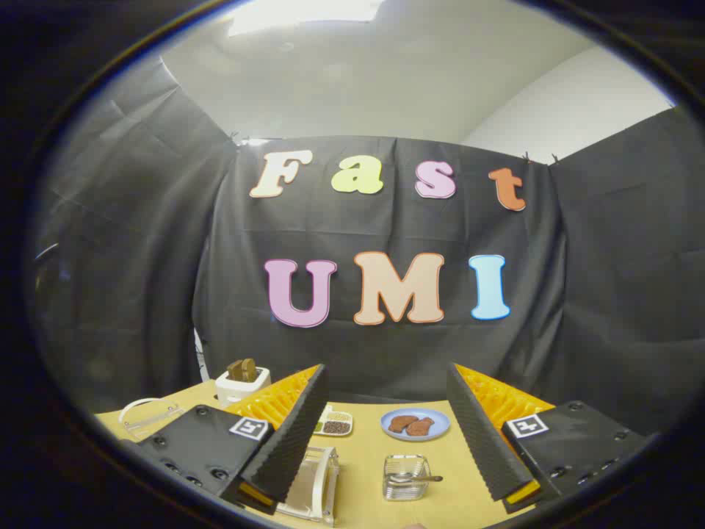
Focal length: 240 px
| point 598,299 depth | 56 cm |
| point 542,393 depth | 66 cm |
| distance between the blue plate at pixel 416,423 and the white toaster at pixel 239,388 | 49 cm |
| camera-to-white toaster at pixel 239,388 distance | 48 cm |
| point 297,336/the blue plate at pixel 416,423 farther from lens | Point 297,336 |
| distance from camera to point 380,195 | 104 cm |
